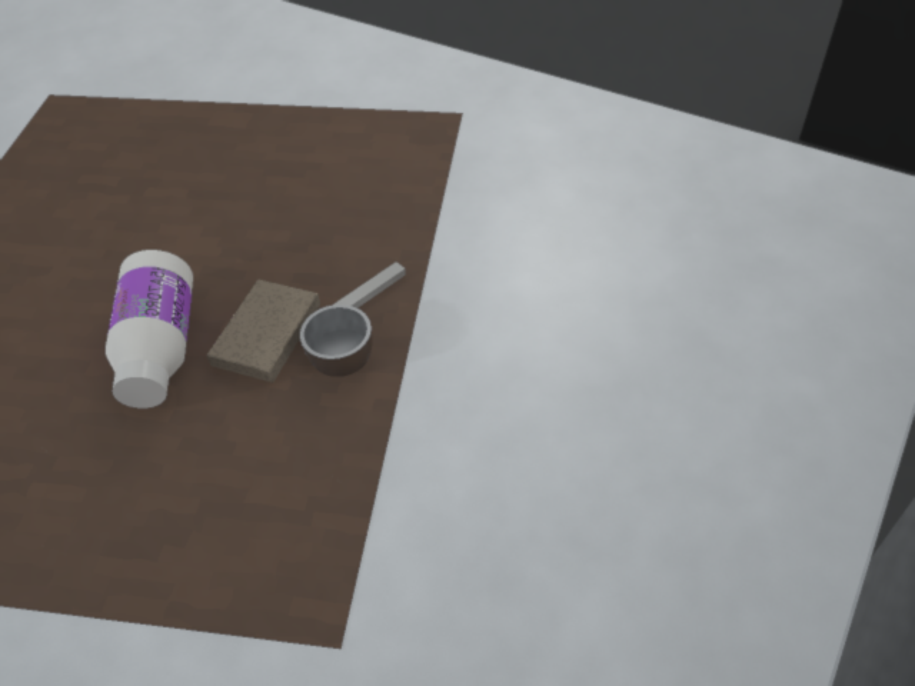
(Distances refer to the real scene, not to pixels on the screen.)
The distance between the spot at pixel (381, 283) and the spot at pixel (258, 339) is 0.09 m.
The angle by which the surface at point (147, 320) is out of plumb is 70 degrees.
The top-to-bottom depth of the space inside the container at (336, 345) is 0.02 m.
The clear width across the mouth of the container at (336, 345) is 0.04 m.
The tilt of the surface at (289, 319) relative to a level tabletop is 1 degree.
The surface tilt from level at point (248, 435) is 0 degrees.
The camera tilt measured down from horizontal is 50 degrees.
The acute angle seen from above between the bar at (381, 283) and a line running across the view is 43 degrees.
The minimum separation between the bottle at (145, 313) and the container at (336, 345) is 0.07 m.
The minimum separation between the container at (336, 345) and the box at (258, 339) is 0.01 m.
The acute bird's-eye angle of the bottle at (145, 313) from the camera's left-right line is 83 degrees.
